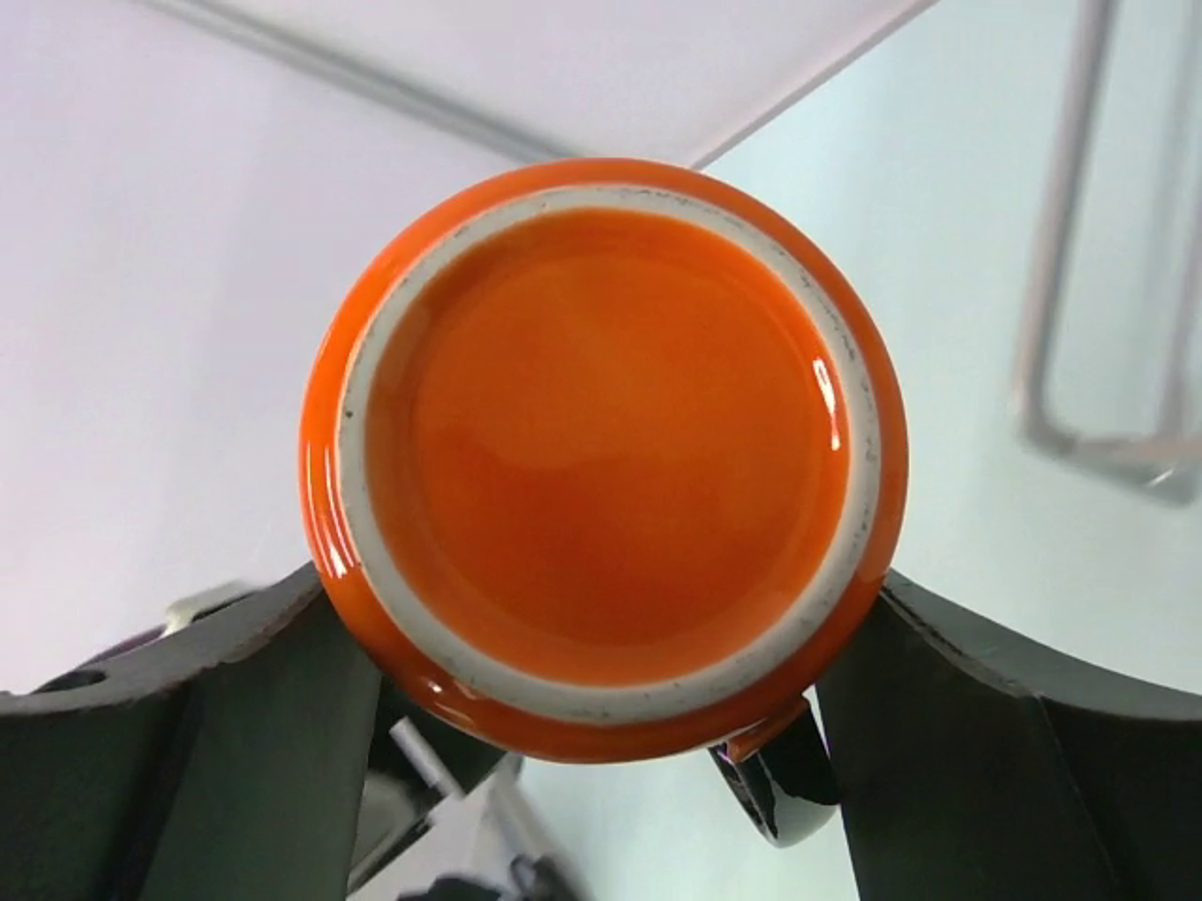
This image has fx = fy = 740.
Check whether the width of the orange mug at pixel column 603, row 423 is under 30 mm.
Nope.
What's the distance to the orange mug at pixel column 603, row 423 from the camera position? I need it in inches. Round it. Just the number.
4
